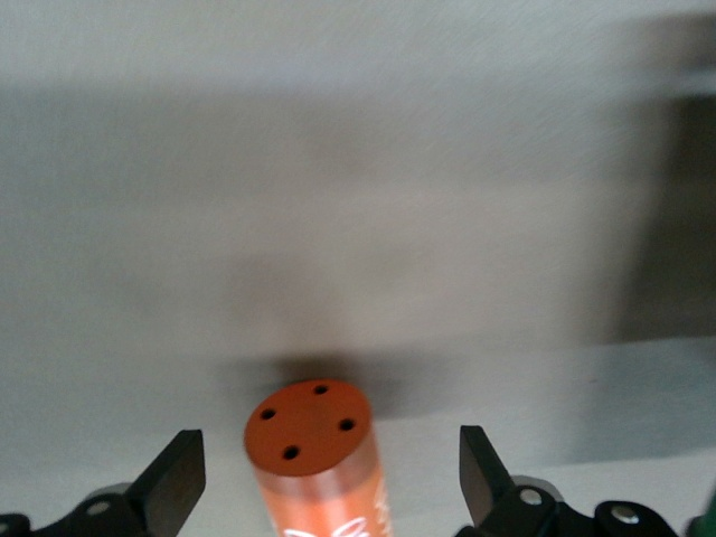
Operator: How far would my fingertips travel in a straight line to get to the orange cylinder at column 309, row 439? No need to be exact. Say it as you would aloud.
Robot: two centimetres
